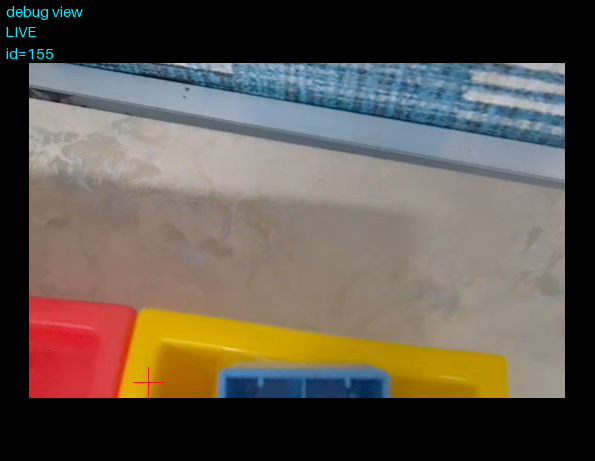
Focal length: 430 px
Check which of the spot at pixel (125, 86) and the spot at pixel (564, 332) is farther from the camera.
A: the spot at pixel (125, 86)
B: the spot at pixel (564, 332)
A

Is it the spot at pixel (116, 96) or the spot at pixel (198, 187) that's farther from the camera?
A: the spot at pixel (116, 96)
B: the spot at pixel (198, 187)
A

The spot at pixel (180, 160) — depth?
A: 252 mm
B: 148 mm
A

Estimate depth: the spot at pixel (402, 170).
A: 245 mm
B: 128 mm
A

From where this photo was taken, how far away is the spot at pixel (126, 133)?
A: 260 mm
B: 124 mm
A

